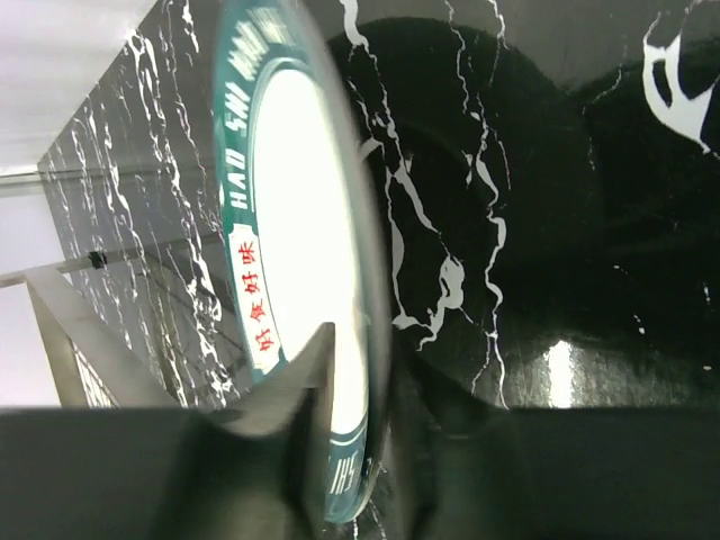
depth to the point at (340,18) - 17.4 centimeters.
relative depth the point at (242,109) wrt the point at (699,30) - 10.5 centimeters.
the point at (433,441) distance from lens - 6.9 centimeters.
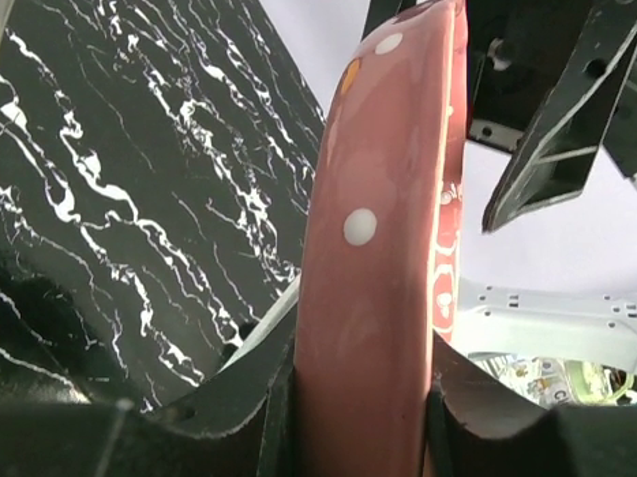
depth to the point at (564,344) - 45.9 centimeters.
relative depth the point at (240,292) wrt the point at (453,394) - 44.1 centimeters.
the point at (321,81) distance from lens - 76.7 centimeters.
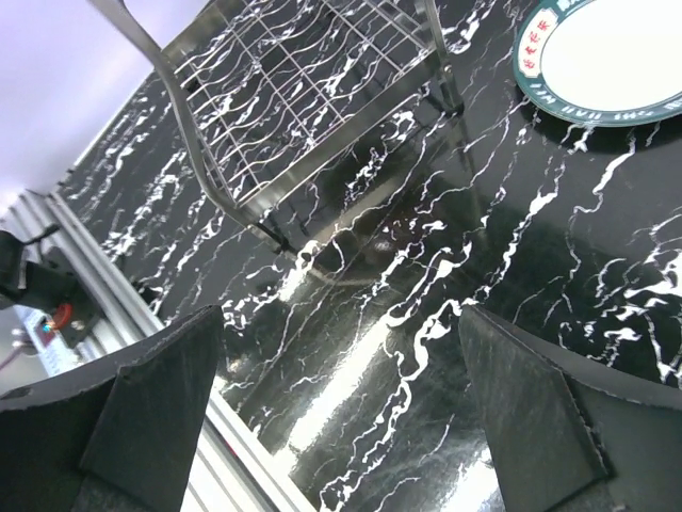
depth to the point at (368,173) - 49.0 centimeters.
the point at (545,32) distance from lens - 44.7 centimeters.
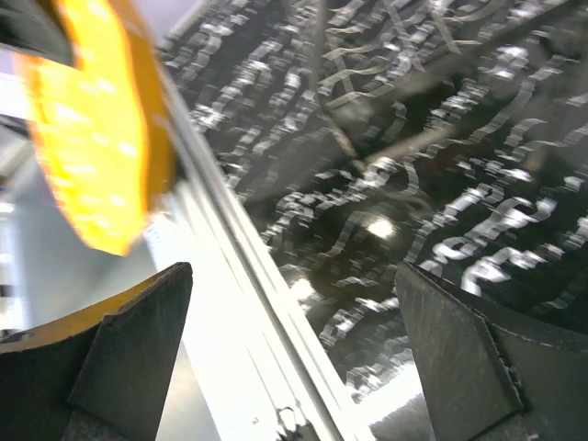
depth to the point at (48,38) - 23.5 centimeters.
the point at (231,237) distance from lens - 52.5 centimeters.
